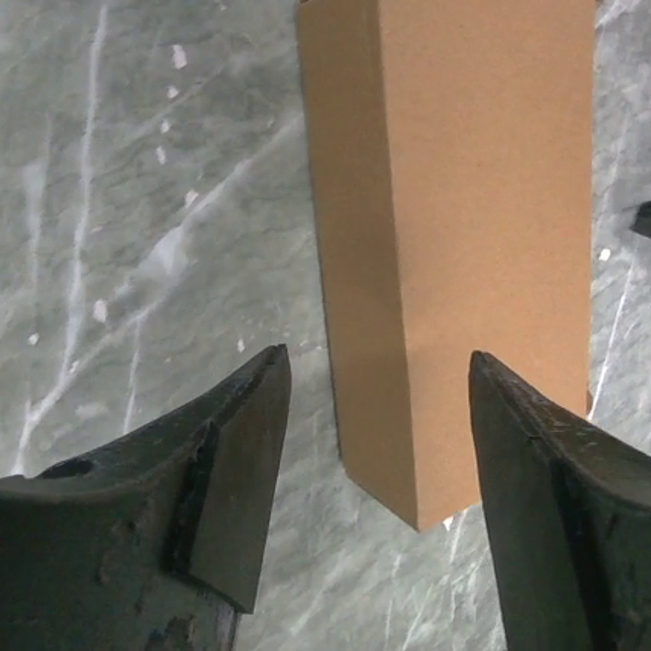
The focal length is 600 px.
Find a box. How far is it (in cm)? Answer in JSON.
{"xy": [461, 210], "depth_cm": 19.1}
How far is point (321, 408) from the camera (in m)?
0.240
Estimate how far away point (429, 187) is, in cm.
18.3
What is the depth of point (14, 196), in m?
0.166
